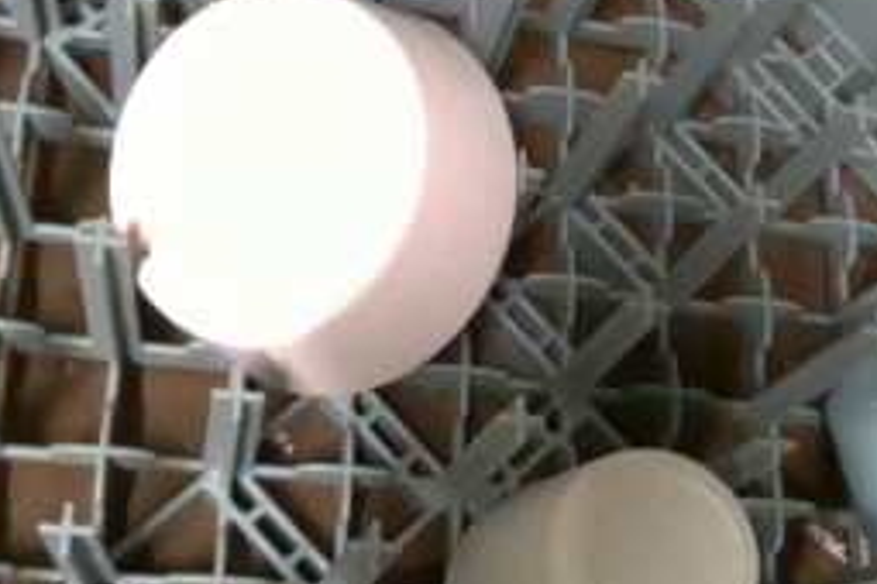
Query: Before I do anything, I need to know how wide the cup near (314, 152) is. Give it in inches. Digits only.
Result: 4.3
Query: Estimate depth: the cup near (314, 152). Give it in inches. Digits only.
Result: 11.4
